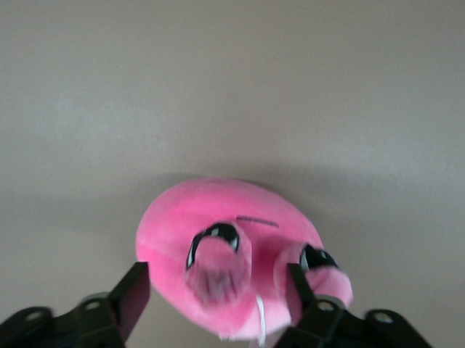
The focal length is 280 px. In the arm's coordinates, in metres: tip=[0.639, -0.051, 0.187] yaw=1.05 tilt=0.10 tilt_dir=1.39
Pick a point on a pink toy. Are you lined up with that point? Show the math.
Pink toy: at (219, 239)
Where the gripper would land: (216, 278)
Gap right in the picture ~ 0.003 m
Gap up in the picture ~ 0.021 m
Picture right, in the arm's axes = (cos(yaw), sin(yaw)) = (cos(1.05), sin(1.05)) = (0.498, 0.867)
Picture up, in the arm's axes = (-sin(yaw), cos(yaw)) = (-0.867, 0.498)
Move = gap right * picture right + gap up * picture up = 0.003 * (0.498, 0.867) + 0.021 * (-0.867, 0.498) = (-0.017, 0.013) m
Target = tip + move = (0.639, -0.051) + (-0.017, 0.013) = (0.622, -0.038) m
Distance to move = sqrt((-0.017)**2 + 0.013**2) = 0.021 m
Lined up (within 0.02 m)? 0.021 >= 0.02, so no
